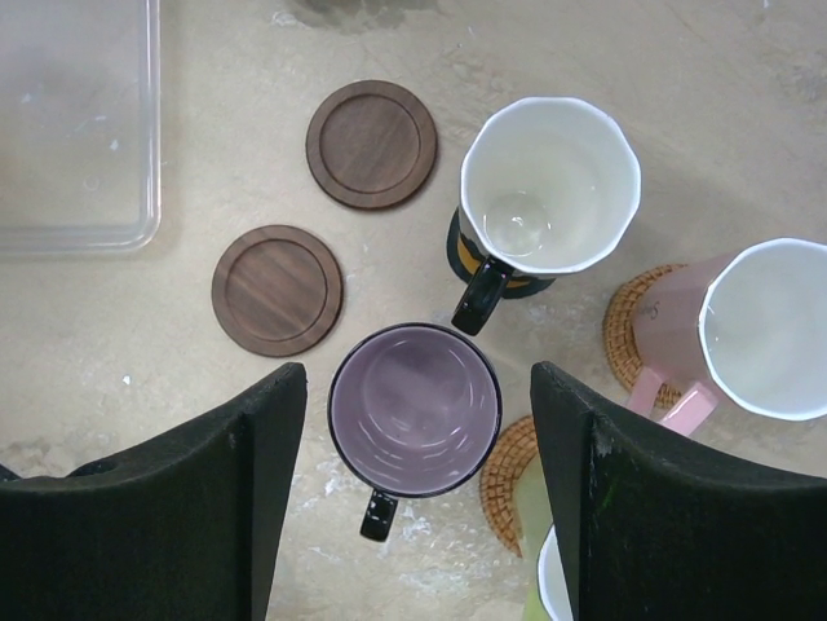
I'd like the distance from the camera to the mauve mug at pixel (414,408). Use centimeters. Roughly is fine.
Roughly 30 cm from the viewpoint.
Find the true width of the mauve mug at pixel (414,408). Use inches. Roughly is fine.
Just about 3 in.
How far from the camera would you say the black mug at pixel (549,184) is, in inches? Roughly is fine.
The depth is 12 in.
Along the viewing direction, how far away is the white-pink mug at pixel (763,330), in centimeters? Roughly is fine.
About 29 cm from the camera.
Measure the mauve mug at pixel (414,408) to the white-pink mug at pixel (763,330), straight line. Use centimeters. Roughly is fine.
~21 cm
